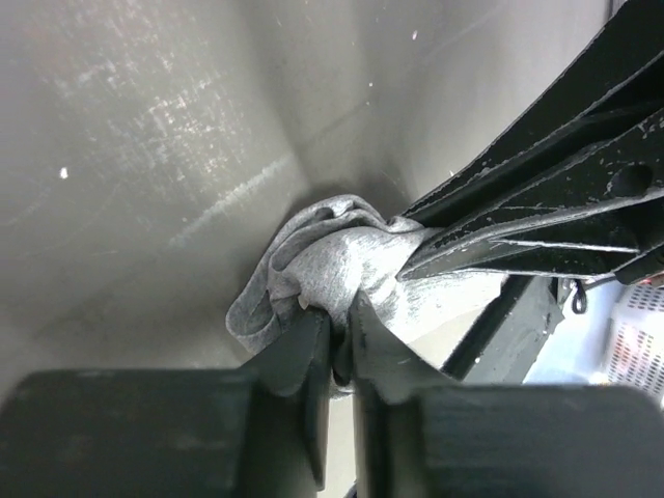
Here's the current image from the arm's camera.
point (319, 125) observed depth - 13.4 centimeters.
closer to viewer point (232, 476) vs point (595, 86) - Point (232, 476).
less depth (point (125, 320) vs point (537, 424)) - Point (537, 424).
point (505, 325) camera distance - 32.5 centimeters.
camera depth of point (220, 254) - 12.1 centimeters.
